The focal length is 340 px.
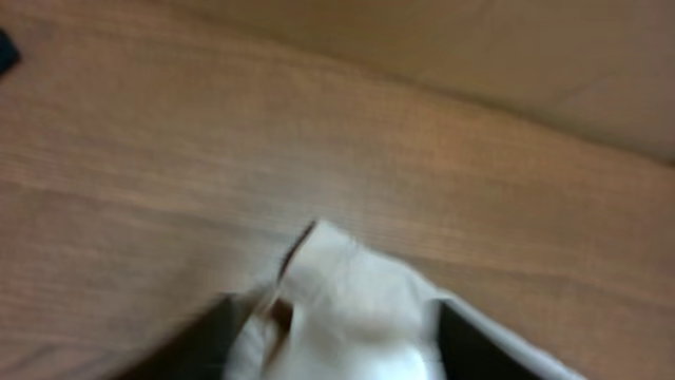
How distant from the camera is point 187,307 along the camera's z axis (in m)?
0.223

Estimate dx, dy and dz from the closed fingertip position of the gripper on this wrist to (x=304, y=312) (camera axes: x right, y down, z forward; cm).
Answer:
(-2.3, 5.1, 14.2)

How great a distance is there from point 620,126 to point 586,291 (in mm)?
179

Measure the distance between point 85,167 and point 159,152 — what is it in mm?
46

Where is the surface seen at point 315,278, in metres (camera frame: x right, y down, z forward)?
(-0.017, 0.063, 0.248)

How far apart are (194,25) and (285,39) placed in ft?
0.241

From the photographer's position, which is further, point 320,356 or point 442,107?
point 442,107

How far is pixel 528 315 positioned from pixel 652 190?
23.7 centimetres

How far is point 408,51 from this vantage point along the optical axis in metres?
0.285

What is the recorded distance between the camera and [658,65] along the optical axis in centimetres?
26.5

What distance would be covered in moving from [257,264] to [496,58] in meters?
0.248

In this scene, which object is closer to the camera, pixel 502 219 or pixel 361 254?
pixel 361 254

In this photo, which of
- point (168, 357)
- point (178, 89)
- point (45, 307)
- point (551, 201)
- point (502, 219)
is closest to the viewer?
point (168, 357)

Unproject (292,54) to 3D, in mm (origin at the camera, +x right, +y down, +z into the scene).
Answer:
(-40, -118, 296)

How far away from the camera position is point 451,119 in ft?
1.075

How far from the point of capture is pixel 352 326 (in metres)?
0.242

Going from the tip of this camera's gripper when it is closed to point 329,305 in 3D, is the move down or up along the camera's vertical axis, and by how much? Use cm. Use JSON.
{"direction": "down", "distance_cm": 4.7}

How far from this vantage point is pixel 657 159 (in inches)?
15.82

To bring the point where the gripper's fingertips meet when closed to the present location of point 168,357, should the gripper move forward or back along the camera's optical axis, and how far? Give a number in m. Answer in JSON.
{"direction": "back", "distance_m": 0.034}

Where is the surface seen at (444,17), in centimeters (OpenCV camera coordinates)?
(7.6, -12.5, 24.4)

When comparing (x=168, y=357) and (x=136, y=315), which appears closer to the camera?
(x=168, y=357)

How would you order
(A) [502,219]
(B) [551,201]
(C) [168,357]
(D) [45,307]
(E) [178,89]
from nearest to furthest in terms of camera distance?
(C) [168,357] → (D) [45,307] → (E) [178,89] → (A) [502,219] → (B) [551,201]

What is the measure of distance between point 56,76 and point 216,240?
0.524ft

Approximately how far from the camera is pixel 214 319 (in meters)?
0.081

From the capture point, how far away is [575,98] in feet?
1.048

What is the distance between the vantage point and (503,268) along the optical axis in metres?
0.301

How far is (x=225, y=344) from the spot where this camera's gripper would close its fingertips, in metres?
0.030
